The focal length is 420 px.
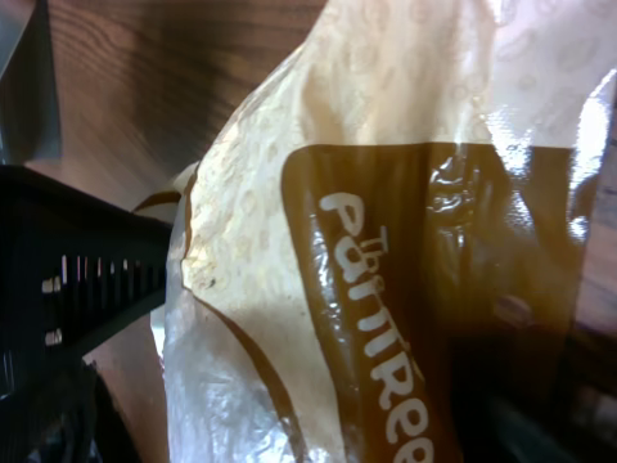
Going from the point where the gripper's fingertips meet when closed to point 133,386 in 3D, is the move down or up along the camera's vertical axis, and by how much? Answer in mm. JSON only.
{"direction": "down", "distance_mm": 93}

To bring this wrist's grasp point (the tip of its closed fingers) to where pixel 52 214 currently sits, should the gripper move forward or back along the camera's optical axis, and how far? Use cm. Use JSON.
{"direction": "forward", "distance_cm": 3.3}

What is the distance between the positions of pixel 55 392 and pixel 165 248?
0.278 feet

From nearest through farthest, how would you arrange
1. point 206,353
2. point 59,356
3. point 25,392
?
point 25,392, point 206,353, point 59,356

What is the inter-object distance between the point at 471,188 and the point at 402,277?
2.3cm

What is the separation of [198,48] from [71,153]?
0.232m

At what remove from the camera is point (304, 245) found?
83 mm

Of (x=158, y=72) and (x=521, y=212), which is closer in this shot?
(x=521, y=212)

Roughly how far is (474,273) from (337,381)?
0.038m

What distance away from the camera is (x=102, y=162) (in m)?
0.274

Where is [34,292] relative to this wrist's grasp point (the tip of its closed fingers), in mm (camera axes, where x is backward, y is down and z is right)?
(-31, -15, -80)

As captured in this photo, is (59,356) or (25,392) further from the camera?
(59,356)

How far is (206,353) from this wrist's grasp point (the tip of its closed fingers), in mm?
19

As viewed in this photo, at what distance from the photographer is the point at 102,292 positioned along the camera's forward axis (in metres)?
0.147

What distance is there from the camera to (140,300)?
157mm

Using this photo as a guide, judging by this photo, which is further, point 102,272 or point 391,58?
point 102,272

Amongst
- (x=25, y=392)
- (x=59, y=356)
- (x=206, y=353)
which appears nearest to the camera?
(x=25, y=392)

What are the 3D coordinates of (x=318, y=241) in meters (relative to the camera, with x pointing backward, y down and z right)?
(-0.081, 0.002, 0.002)

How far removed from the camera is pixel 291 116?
91 mm

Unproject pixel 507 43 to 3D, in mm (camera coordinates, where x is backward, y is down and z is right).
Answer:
(-79, -35, 37)

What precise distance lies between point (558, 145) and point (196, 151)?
136 mm

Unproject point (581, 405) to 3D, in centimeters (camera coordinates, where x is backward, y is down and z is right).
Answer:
(-8.1, 3.3, 5.2)

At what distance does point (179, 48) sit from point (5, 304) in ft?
0.379

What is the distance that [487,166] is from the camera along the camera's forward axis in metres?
0.085

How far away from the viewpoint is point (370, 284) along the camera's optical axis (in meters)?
0.080

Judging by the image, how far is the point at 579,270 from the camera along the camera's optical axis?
0.077m

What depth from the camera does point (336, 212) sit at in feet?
0.271
